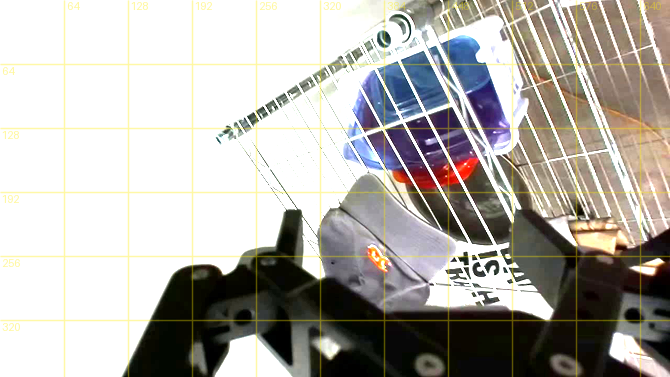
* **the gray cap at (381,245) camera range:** 19.0 inches
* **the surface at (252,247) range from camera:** 33.4 inches
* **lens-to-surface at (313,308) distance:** 3.5 inches
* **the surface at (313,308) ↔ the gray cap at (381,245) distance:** 15.9 inches
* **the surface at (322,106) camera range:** 39.1 inches
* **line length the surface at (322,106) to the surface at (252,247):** 15.9 inches
